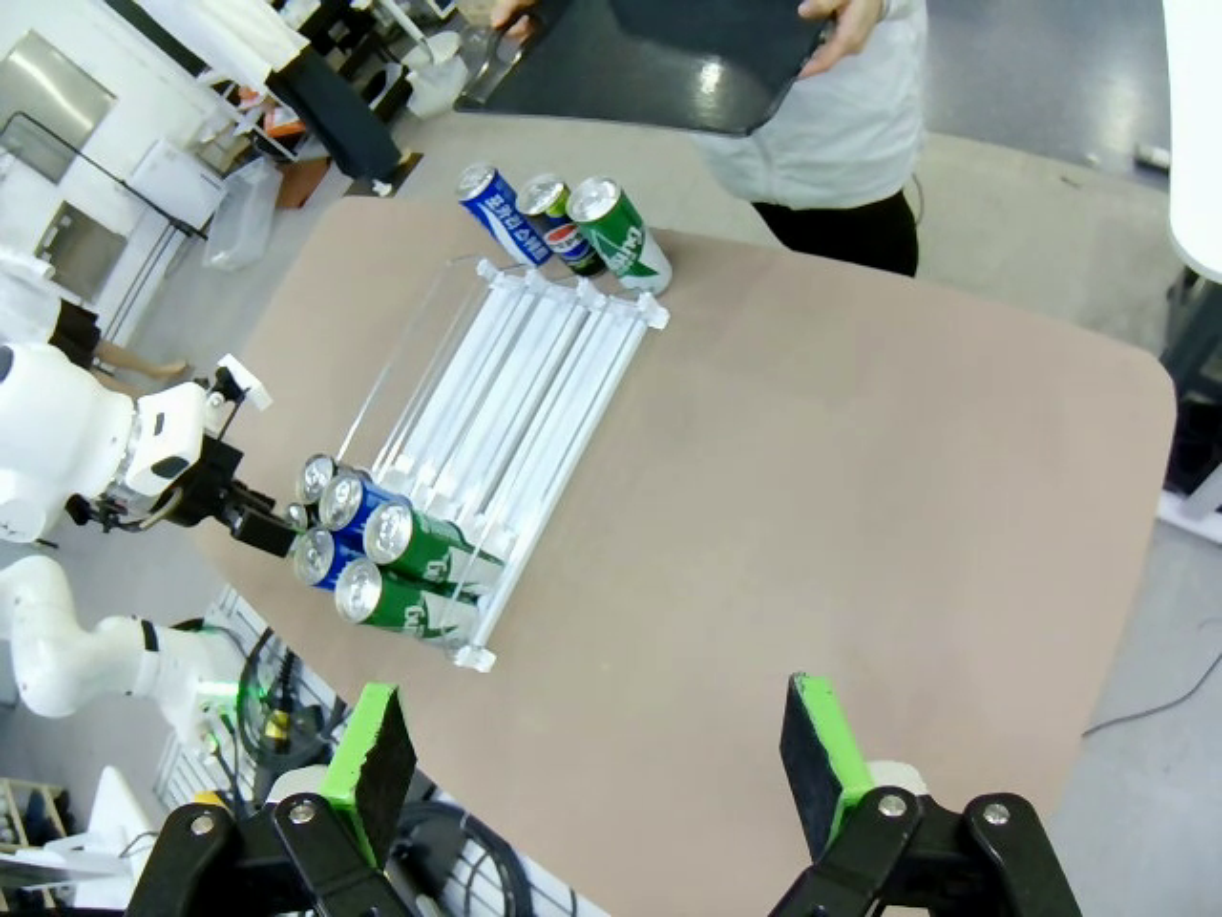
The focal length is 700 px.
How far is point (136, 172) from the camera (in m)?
2.980
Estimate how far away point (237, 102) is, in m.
2.961
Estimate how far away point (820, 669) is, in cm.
49.3
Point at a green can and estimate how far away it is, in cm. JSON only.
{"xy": [604, 214], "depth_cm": 56.7}
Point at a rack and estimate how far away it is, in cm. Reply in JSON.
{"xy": [485, 444], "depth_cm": 69.6}
